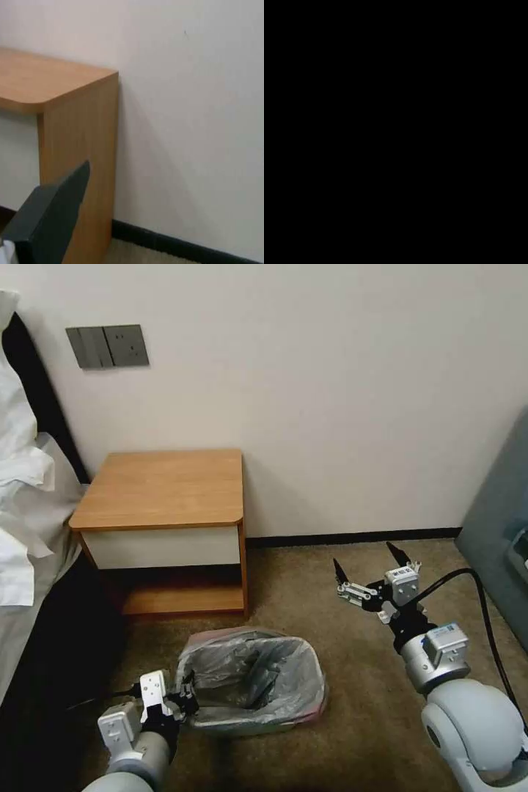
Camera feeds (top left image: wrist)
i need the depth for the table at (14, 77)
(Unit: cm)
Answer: 45.7 cm.
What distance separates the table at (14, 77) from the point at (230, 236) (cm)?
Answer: 66.2 cm.
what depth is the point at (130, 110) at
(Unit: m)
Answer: 0.666 m.
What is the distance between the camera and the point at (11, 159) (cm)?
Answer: 39.3 cm.
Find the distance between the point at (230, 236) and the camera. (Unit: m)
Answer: 0.653 m.
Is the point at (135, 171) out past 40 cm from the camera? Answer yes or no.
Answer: Yes.
